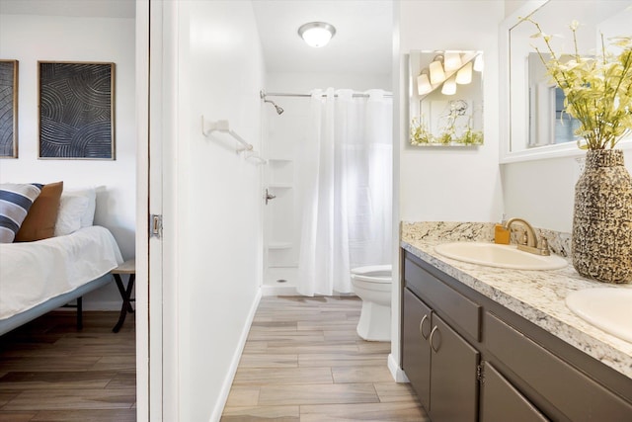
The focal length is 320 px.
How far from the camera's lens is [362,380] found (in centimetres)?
175

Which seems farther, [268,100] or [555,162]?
[268,100]

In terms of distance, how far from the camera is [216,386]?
1.43 meters

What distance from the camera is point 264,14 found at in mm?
2396

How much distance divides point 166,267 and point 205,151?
481mm

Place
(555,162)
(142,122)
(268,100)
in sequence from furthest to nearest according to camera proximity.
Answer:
(268,100), (555,162), (142,122)

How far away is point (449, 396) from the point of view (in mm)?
1144

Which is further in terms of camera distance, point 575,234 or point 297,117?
point 297,117

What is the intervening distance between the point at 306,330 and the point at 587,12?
2275 millimetres

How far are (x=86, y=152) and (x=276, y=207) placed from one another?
174 cm

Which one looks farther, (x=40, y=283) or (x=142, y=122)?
(x=40, y=283)

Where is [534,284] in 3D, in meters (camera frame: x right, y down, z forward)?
(0.60, 0.20, 0.89)

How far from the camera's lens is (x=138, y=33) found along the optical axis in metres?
0.96

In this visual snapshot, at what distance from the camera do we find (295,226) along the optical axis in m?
3.49

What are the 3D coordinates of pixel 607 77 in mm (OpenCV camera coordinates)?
(829, -379, 916)

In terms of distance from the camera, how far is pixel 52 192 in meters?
2.26

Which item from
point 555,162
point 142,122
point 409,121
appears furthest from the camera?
point 409,121

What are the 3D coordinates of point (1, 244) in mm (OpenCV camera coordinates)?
(-1714, 183, 1757)

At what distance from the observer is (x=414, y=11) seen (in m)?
1.69

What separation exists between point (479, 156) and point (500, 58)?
52 centimetres

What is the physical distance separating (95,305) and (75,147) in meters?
1.31

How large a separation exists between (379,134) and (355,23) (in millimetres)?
954

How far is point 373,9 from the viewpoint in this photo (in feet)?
7.54
